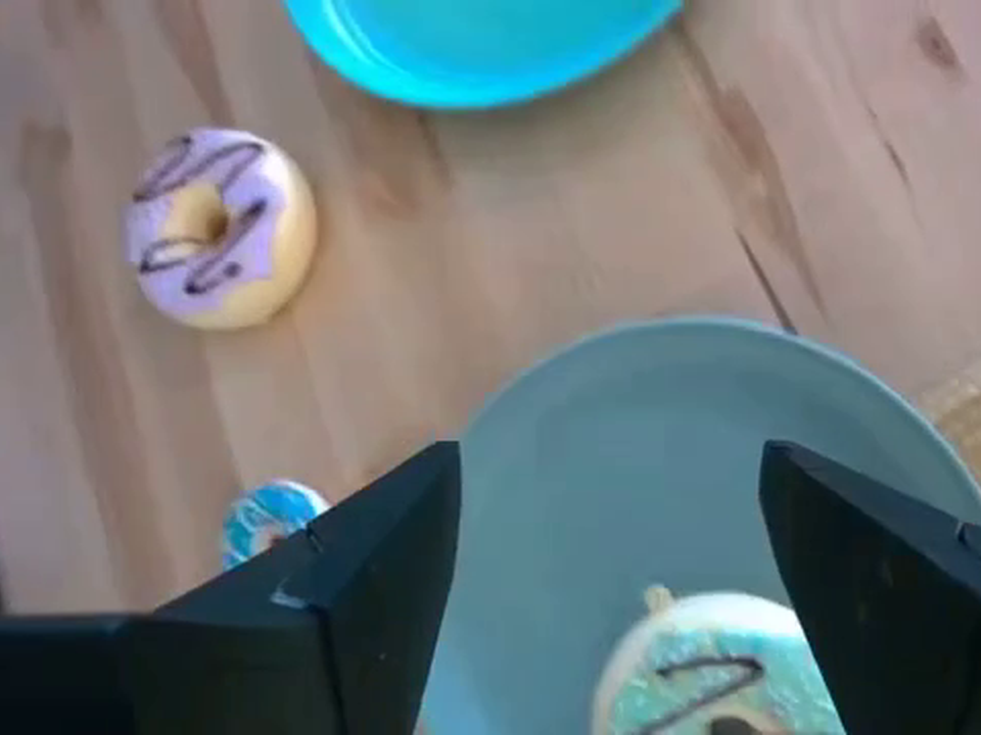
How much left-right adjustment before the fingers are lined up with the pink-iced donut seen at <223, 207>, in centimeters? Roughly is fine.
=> Left: 14cm
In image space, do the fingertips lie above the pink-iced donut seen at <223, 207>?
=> No
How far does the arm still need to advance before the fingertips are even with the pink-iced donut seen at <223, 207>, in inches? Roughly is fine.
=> About 7in
